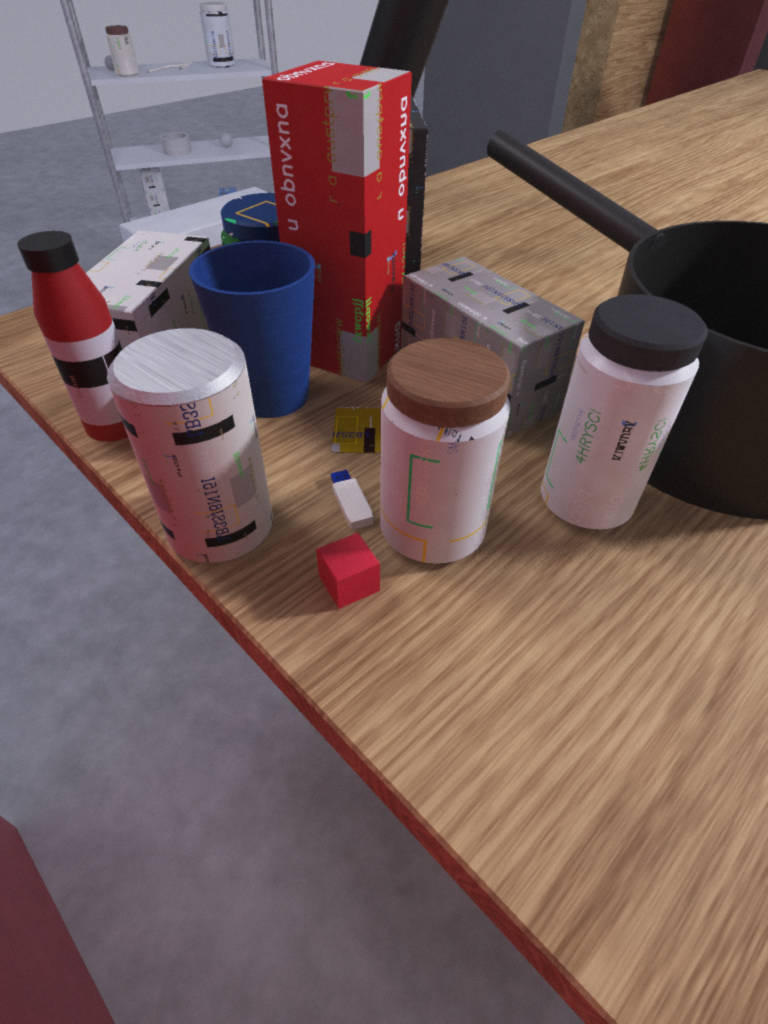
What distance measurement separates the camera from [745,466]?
14.32 inches

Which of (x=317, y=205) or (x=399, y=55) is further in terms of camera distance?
(x=399, y=55)

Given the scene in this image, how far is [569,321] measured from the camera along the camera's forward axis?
1.353 ft

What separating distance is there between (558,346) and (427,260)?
0.304m

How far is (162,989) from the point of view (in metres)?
0.846

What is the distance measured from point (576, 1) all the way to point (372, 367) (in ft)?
5.429

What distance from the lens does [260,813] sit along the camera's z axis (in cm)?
100.9

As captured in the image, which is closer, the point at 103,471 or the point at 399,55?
the point at 103,471

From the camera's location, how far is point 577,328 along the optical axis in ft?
1.359

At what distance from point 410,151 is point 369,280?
109 millimetres

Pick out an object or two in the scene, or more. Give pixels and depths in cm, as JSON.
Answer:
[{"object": "box", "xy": [345, 202], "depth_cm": 39.8}, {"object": "cube", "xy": [348, 570], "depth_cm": 32.4}]

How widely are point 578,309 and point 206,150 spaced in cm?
194.9

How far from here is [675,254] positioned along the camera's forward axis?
45.1cm

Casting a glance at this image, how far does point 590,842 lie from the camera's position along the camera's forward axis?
25.6 cm

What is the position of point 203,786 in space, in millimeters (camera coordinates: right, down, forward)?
(-313, 476, 1038)

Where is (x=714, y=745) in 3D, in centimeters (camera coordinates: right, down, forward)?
(15.8, 11.2, 28.6)

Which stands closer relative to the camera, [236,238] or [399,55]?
[236,238]

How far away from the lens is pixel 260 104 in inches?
171.30
